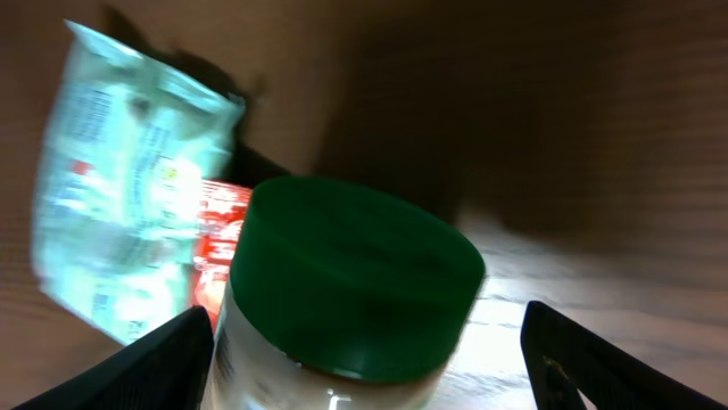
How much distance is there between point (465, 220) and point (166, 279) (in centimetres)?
11.8

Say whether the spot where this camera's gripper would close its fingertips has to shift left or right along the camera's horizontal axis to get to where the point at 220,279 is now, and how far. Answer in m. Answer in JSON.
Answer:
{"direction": "left", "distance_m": 0.056}

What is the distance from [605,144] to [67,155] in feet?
0.617

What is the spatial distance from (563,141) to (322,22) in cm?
8.9

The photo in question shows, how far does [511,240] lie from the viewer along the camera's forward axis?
0.407 ft

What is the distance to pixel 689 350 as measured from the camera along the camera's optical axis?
0.114m

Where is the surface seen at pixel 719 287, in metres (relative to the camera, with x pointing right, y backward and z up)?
(0.106, -0.108, -0.025)

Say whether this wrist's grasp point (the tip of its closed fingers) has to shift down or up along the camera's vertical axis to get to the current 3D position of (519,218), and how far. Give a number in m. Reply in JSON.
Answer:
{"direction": "up", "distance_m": 0.030}

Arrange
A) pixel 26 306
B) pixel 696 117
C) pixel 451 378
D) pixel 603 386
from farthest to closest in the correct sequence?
pixel 26 306, pixel 451 378, pixel 696 117, pixel 603 386

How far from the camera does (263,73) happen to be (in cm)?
14.0

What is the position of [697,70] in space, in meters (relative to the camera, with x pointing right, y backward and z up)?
(0.091, -0.099, 0.036)

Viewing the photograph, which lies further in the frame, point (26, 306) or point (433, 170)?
point (26, 306)

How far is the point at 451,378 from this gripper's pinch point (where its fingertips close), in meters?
0.068

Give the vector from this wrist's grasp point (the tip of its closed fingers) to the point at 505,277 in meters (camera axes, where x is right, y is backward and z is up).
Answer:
(0.050, -0.032, 0.009)

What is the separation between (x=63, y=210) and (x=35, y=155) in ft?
0.255

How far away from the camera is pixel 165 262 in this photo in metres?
0.146

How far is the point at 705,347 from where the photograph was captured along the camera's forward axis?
11.2 centimetres

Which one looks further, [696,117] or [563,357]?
[696,117]

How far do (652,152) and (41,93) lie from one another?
10.08 inches

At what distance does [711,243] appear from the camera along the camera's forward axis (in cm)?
10.6

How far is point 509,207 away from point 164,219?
0.417 feet

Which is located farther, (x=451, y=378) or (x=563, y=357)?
(x=451, y=378)

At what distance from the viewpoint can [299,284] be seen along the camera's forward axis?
7.6 centimetres

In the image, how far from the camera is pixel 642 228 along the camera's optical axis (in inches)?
4.36

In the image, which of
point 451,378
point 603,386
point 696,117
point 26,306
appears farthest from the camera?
point 26,306

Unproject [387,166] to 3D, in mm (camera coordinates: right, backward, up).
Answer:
(10, -132, 13)

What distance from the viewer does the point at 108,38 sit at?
0.475 feet
